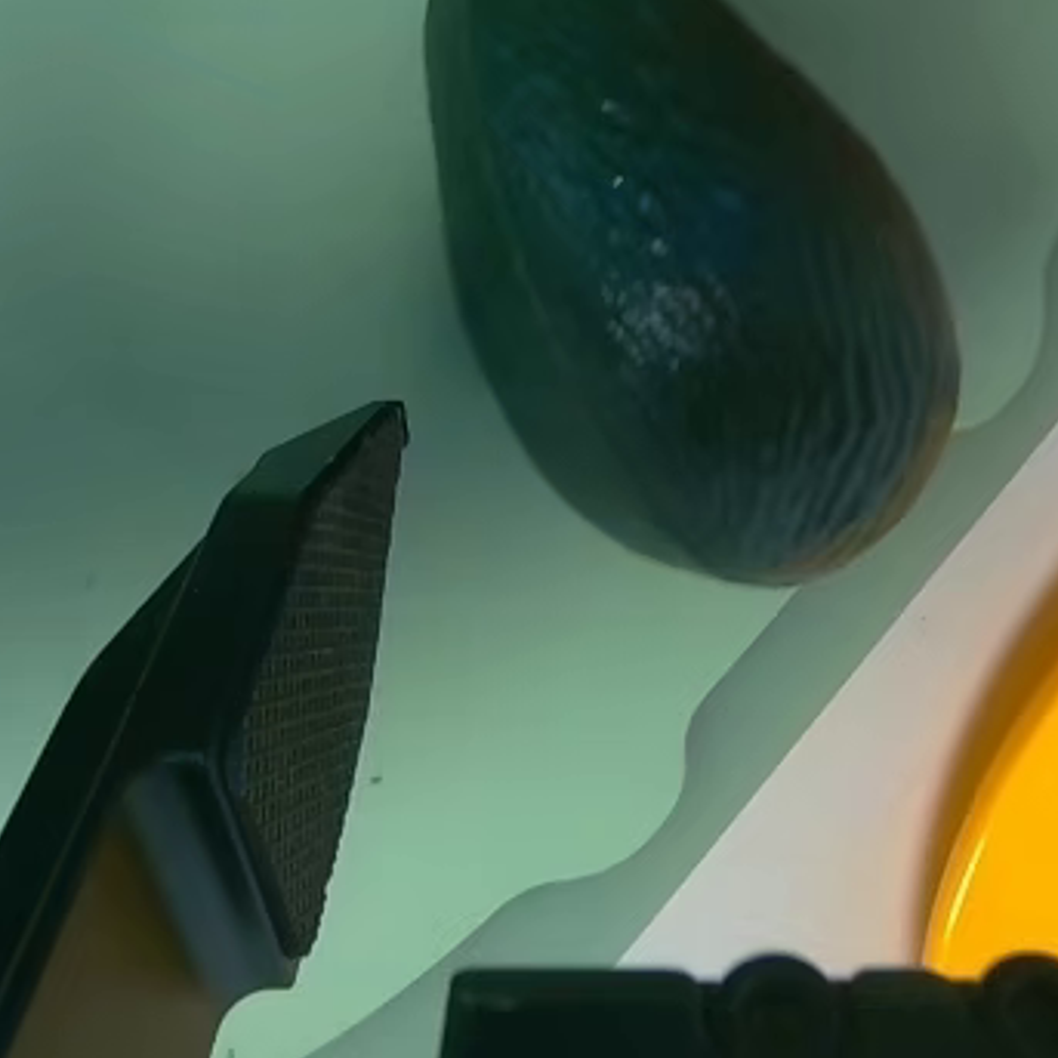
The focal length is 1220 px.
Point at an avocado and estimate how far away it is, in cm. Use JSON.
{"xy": [680, 266], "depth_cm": 14.8}
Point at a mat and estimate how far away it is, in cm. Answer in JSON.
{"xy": [1, 90], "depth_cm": 14.9}
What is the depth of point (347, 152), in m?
0.165
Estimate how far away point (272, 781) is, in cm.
9.0
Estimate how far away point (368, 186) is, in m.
0.167
